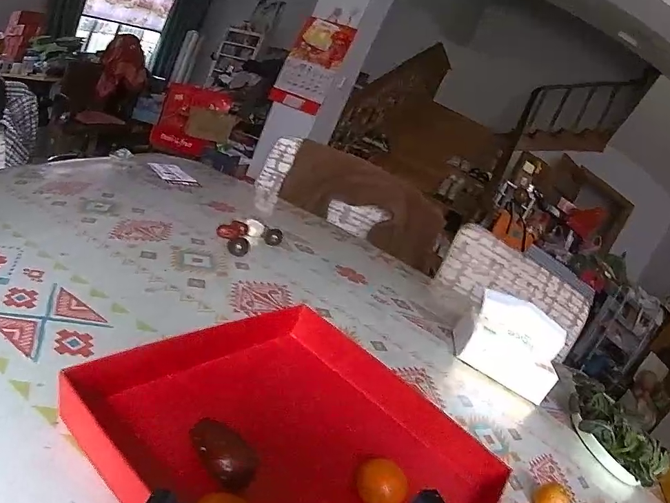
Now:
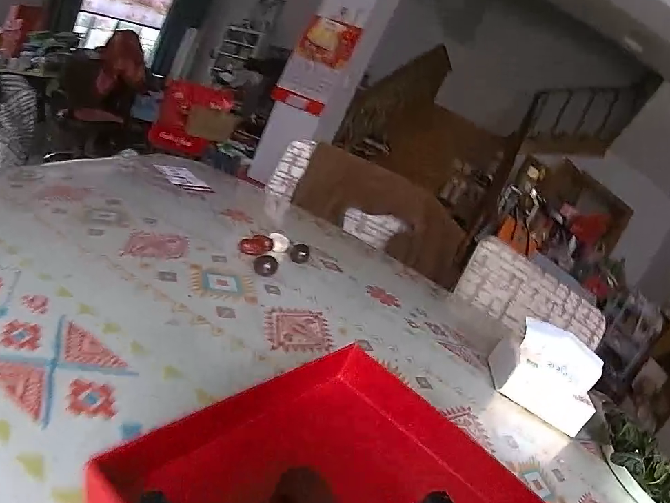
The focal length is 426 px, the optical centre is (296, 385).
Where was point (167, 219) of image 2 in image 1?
[153, 209]
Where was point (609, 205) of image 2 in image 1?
[609, 201]
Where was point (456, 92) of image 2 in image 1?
[454, 90]
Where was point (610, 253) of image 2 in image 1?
[610, 248]
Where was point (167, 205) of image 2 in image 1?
[156, 198]
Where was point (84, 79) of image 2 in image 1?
[86, 82]
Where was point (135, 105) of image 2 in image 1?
[136, 107]
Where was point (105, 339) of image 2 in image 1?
[90, 301]
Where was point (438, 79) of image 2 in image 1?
[437, 78]
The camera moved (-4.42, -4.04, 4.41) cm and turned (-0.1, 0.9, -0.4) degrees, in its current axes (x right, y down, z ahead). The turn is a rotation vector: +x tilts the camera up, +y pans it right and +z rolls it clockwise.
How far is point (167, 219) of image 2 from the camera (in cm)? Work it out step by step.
In image 1: (153, 209)
Lens distortion: too large to triangulate
Depth: about 48.2 cm
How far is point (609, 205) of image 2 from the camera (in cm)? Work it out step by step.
In image 1: (609, 201)
Lens distortion: too large to triangulate
Depth: about 342.0 cm
